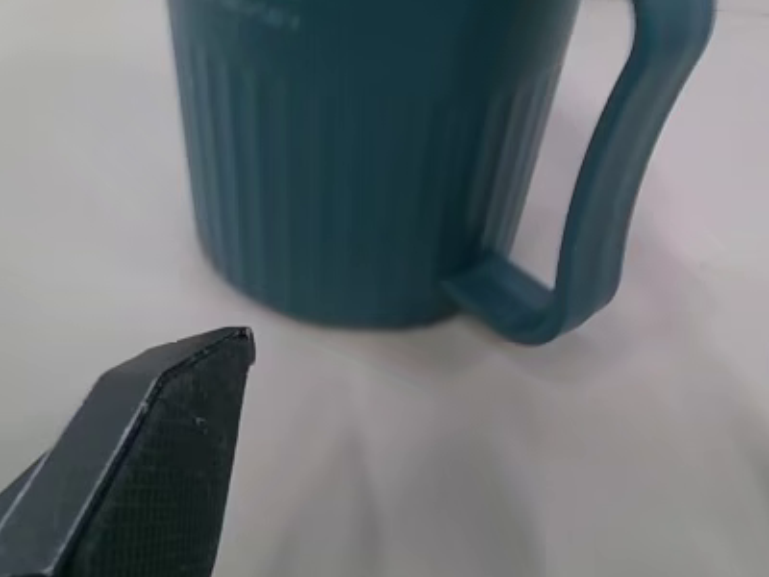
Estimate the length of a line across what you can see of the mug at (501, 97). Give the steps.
True span ≈ 9.0 cm
Edge pixels: (181, 97), (675, 97)
Span in the image = 675 - 181 = 494 px
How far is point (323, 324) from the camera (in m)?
0.165
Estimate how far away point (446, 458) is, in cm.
14.2
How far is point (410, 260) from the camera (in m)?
0.155
